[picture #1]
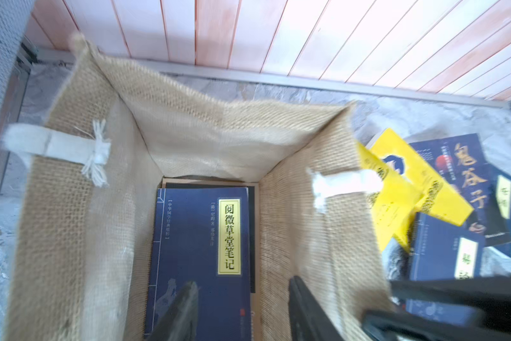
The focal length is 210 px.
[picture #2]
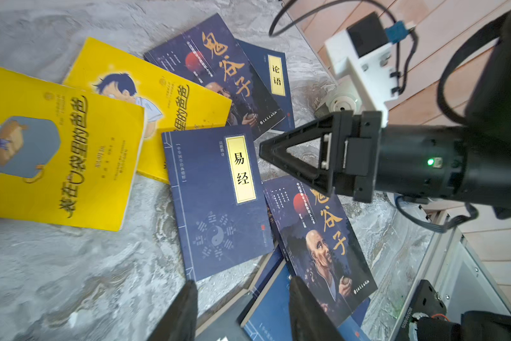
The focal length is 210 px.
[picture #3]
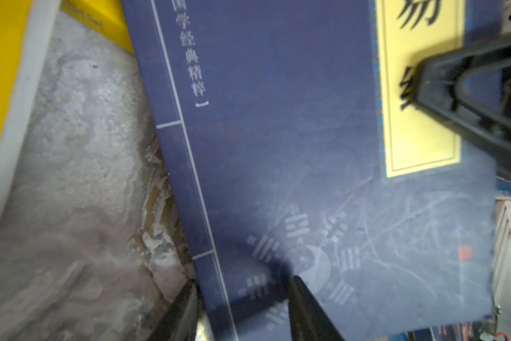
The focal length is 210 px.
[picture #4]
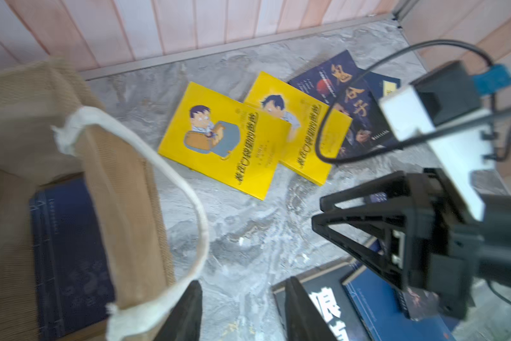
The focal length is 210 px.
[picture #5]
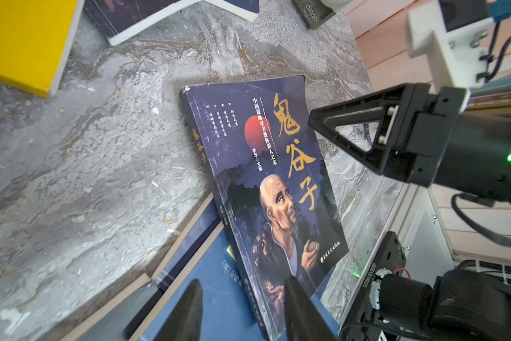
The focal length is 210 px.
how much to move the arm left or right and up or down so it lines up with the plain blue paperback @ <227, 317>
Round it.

left: 1 inch and down: 4 inches

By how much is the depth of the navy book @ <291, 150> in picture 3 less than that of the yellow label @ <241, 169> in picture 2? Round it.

9 inches

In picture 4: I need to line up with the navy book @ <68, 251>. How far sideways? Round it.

left: 9 inches

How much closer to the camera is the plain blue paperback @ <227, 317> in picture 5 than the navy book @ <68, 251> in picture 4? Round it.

5 inches

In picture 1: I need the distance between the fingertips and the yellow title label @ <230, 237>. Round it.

8 inches

